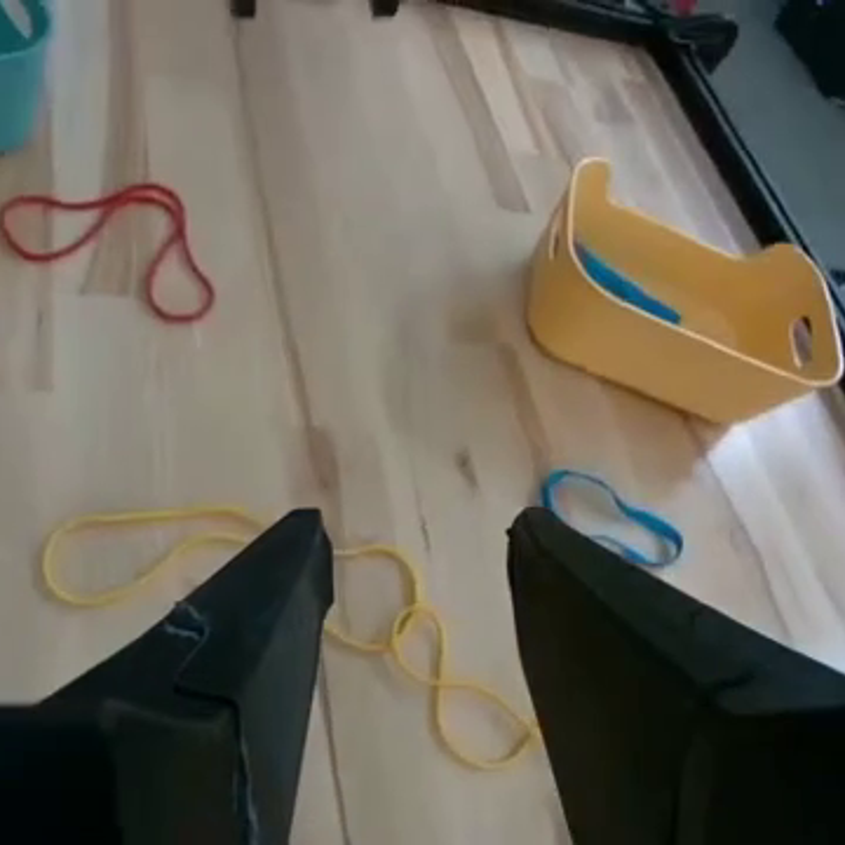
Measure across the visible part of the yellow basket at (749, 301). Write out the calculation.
Actual span ≈ 15.9 cm
Opposite edges: (540, 241), (839, 377)
Span in the image = √((839 - 540)² + (377 - 241)²) = 328 px
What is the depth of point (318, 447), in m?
0.32
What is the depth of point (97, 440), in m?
0.29
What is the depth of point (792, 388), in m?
0.36
